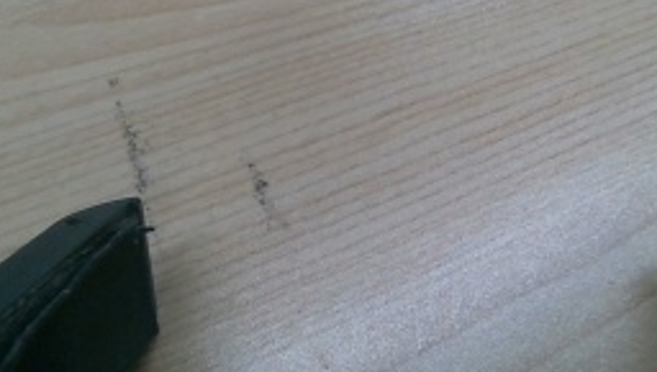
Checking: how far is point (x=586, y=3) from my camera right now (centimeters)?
It's roughly 12.5 centimeters from the lens.
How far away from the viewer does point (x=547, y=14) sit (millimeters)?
Its depth is about 124 millimeters.
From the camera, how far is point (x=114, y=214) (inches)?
Looks like 3.1 inches.
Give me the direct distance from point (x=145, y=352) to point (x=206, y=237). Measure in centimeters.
~2.3 centimeters
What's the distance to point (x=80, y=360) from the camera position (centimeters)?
Close to 6.9 centimeters.
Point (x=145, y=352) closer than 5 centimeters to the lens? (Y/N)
N
